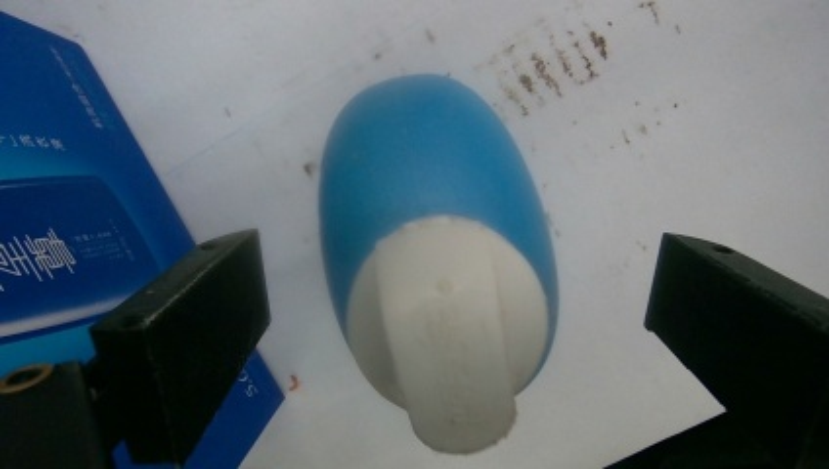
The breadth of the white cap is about 0.031 metres.
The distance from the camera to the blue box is 0.187 metres.
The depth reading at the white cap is 0.061 metres.
